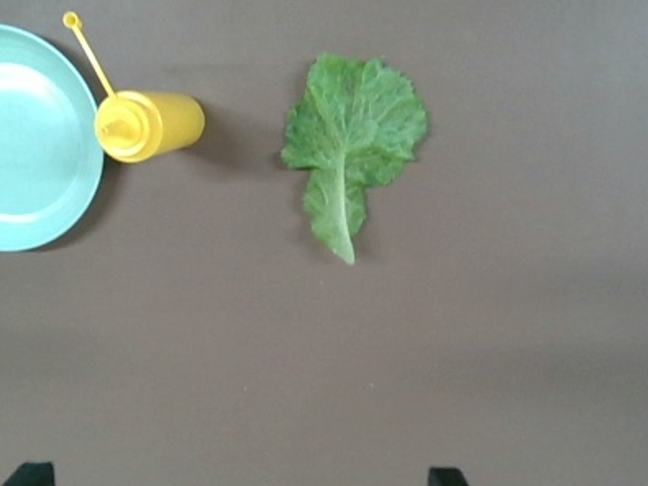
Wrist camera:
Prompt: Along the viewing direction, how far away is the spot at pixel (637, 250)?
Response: Roughly 56.5 centimeters.

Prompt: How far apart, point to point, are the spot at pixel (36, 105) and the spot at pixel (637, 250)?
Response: Roughly 54.5 centimeters.

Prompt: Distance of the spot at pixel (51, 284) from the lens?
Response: Roughly 59.6 centimeters.

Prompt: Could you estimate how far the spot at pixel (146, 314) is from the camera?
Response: Roughly 59.7 centimeters.

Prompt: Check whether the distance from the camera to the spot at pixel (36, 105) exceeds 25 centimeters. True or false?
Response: True.

